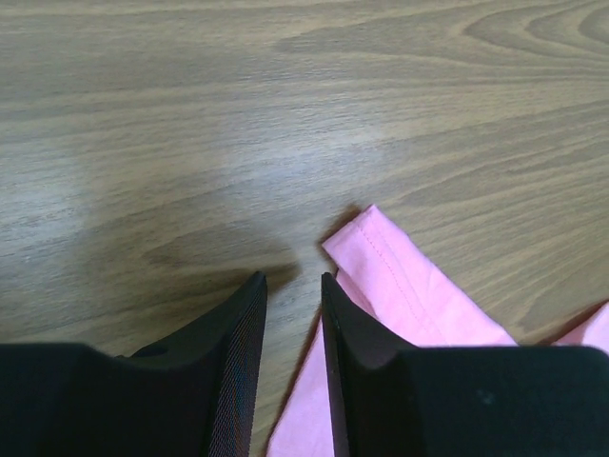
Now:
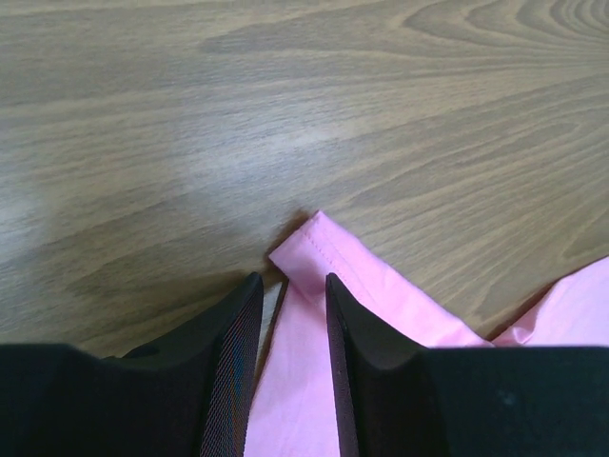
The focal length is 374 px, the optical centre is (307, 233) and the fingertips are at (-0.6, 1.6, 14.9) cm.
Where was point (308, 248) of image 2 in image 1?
[360, 240]
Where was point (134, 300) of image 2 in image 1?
[199, 273]
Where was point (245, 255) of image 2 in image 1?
[299, 242]
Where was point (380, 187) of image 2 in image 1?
[430, 187]
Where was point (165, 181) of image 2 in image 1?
[234, 166]
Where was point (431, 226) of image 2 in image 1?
[478, 231]
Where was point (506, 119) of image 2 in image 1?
[562, 130]
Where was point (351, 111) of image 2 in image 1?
[408, 113]
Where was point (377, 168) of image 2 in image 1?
[429, 170]
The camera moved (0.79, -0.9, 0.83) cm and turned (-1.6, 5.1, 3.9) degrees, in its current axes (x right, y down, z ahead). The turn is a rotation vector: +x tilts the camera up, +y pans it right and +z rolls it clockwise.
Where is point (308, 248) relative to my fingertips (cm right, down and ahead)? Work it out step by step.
In image 1: (360, 240)
Lens distortion: small
Without the rotation = (360, 240) rotated by (1.6, -5.1, -3.9) degrees = (326, 227)
Parallax in y = 227 − 248 = -21 px
Pixels from centre = 227 − 233 = -6 px
Depth = (focal length × move down − pixels from centre × move ahead) / parallax = (374 × (-0.9) − (-6) × 0.83) / (-21) = (-336.6 − (-4.98)) / (-21) = -331.62 / (-21) = 15.8 cm
Right of the camera = (x − centre x) × depth / focal length = (308 − 307) × 15.8 / 374 = 0.0 cm
Down from the camera = (y − centre y) × depth / focal length = (248 − 233) × 15.8 / 374 = 0.6 cm
Offset = (right, down, depth) − fingertips = (0.0, 0.6, 15.8) − (-0.6, 1.6, 14.9) = (0.6, -1.0, 0.9) cm
If I closed now, would that point be between the fingertips? maybe
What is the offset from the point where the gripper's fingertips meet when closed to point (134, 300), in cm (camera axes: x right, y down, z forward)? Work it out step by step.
In image 1: (199, 273)
Lens distortion: small
Without the rotation = (199, 273) rotated by (1.6, -5.1, -3.9) degrees = (165, 272)
Parallax in x = 165 − 134 = 31 px
Pixels from centre = 165 − 307 = -142 px
Depth = (focal length × move right − pixels from centre × move ahead) / parallax = (374 × 0.79 − (-142) × 0.83) / 31 = (295.46 − (-117.86)) / 31 = 413.32 / 31 = 13.3 cm
Right of the camera = (x − centre x) × depth / focal length = (134 − 307) × 13.3 / 374 = -6.2 cm
Down from the camera = (y − centre y) × depth / focal length = (300 − 233) × 13.3 / 374 = 2.4 cm
Offset = (right, down, depth) − fingertips = (-6.2, 2.4, 13.3) − (-0.6, 1.6, 14.9) = (-5.6, 0.8, -1.6) cm
If I closed now, would that point be between the fingertips? no
